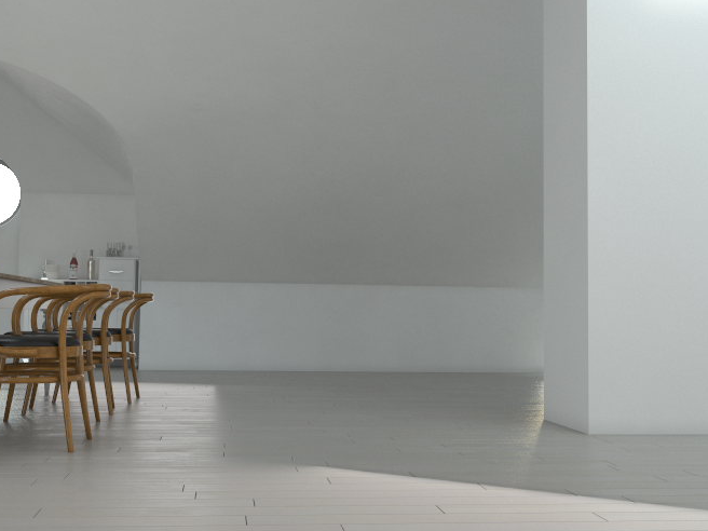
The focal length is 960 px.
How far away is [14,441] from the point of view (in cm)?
439

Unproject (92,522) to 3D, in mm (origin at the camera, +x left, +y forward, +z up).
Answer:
(757, 2766, -744)

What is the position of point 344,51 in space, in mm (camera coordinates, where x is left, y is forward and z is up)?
(74, 7667, 1725)

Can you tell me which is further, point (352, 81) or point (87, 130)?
point (87, 130)

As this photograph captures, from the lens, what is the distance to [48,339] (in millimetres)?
4154

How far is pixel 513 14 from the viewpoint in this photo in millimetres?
7512

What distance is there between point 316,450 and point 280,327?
568cm

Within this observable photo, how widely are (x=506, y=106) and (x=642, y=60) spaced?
309 centimetres

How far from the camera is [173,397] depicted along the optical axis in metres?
6.73

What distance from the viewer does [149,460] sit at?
3.93 meters

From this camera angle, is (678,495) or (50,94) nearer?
(678,495)

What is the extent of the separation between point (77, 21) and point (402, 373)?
15.4 feet

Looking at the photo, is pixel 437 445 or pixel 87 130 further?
pixel 87 130

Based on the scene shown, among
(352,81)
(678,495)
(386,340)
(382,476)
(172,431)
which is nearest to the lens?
(678,495)

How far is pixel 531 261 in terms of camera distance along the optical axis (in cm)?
997

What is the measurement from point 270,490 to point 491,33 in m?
5.25

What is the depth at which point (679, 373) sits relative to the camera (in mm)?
5132

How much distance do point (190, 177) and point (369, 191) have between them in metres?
1.67

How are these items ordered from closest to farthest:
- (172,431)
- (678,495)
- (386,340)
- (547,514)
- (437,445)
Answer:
(547,514), (678,495), (437,445), (172,431), (386,340)

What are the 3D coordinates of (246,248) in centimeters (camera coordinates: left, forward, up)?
(107, 949, 17)

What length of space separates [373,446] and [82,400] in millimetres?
1385

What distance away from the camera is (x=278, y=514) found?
2934 mm

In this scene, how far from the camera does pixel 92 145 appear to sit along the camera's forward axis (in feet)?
31.9
